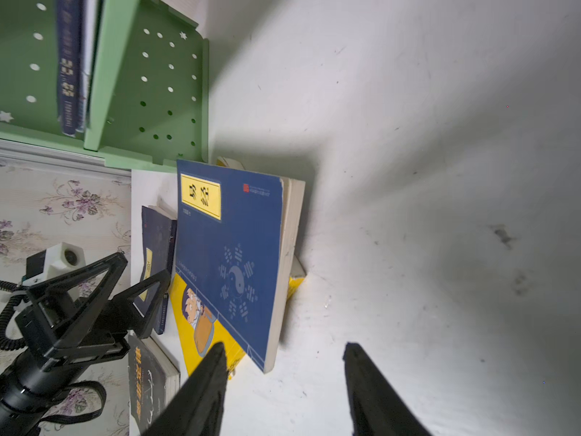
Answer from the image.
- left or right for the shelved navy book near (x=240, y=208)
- left
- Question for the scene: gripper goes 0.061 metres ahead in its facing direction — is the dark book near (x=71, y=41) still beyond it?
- yes
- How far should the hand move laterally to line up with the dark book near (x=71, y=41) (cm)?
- left by 10.2 centimetres
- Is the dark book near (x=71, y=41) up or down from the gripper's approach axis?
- up
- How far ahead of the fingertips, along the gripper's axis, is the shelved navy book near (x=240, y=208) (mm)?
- 109 millimetres
